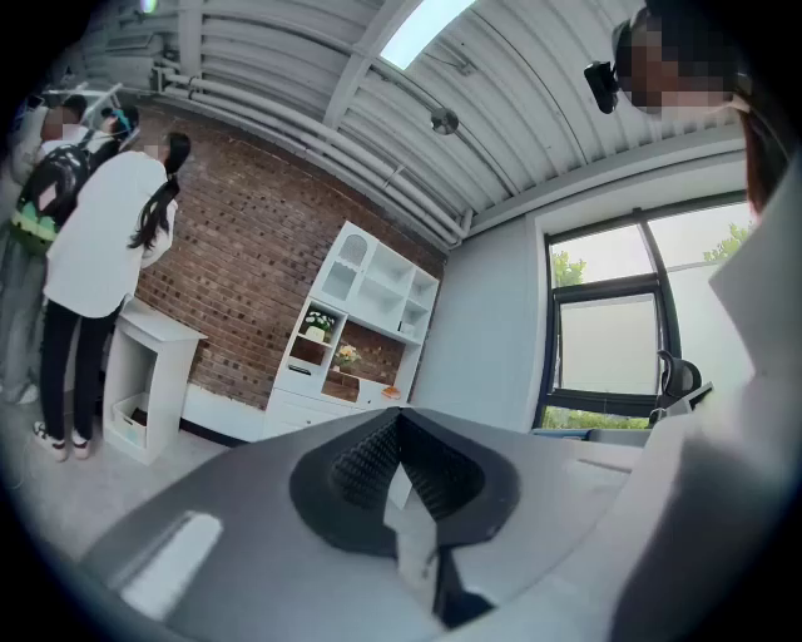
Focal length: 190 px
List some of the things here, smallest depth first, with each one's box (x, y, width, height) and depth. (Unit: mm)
potted plant: [305, 311, 30, 31], 1224 mm
potted plant: [333, 344, 28, 27], 1292 mm

